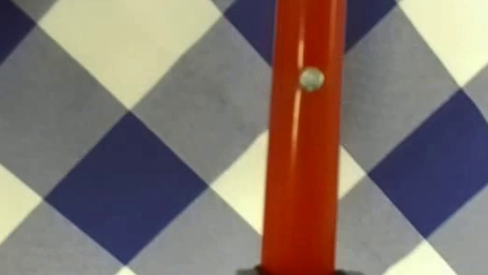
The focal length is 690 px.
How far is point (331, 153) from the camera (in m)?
0.158
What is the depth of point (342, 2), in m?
0.155
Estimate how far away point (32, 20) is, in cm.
21.0
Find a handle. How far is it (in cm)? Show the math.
Position in the image: (305, 147)
Opposite edges: (269, 126), (340, 129)
Span in the image = √((340 - 269)² + (129 - 126)²) = 71 px
Physical span ≈ 1.6 cm
Depth = focal length · physical span / span in the image = 690 · 1.6 / 71 = 15.5 cm
